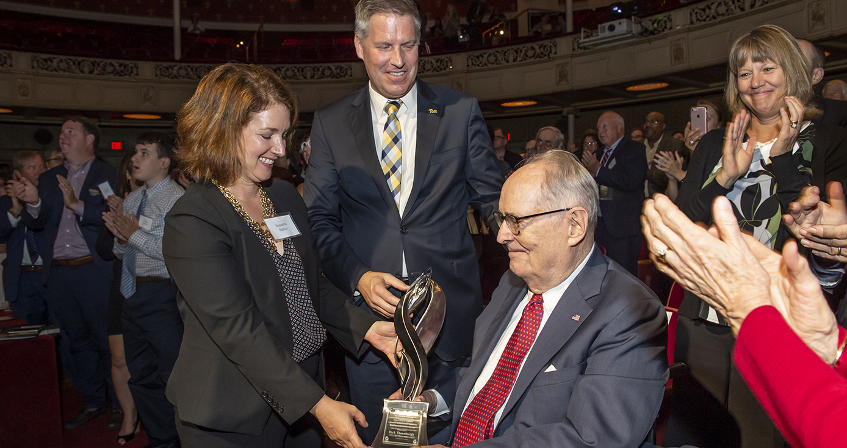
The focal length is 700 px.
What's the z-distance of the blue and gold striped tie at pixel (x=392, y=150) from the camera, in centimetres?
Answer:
It's about 189.6 centimetres away.
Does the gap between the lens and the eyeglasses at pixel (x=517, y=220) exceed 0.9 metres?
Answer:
yes
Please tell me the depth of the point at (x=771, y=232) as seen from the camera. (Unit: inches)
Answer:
It's roughly 73.9 inches from the lens.
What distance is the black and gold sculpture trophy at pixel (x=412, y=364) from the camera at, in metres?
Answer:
I'd estimate 1.539 metres.
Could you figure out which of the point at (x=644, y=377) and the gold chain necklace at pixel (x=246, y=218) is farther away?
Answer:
The gold chain necklace at pixel (x=246, y=218), I'd say.
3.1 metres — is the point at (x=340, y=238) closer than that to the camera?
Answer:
yes
